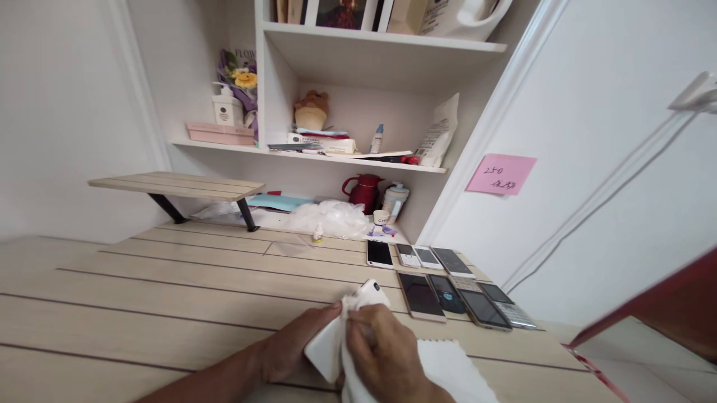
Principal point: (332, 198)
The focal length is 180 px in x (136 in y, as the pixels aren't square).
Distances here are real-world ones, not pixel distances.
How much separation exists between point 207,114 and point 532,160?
1.05 m

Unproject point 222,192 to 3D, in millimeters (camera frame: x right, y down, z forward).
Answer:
(-264, -18, 424)

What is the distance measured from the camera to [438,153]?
1.690ft

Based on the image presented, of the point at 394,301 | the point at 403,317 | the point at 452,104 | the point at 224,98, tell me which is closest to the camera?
the point at 403,317

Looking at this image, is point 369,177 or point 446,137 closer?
point 446,137

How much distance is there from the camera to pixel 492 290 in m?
0.42

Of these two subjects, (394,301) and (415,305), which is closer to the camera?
(394,301)

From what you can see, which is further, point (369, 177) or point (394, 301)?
point (369, 177)

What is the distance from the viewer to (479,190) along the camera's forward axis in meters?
0.52

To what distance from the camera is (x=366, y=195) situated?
810mm

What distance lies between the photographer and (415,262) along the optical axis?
501mm

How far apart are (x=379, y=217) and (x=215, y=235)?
23.65 inches

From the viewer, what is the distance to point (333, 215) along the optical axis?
0.69 meters

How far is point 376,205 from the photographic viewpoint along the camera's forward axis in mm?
856

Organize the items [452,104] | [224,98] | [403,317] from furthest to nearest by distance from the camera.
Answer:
[224,98], [452,104], [403,317]

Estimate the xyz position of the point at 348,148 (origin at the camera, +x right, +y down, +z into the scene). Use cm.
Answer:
(6.2, -25.8, 69.7)

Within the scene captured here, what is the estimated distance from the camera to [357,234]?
25.37 inches

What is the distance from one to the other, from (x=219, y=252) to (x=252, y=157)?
2.456 feet

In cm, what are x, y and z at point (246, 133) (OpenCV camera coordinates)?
(-30.8, -30.5, 62.6)

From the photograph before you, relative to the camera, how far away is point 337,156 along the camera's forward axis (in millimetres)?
522

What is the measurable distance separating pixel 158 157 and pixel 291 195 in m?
0.55

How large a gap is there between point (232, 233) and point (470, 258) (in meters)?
0.84

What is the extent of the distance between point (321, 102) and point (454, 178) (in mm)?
596
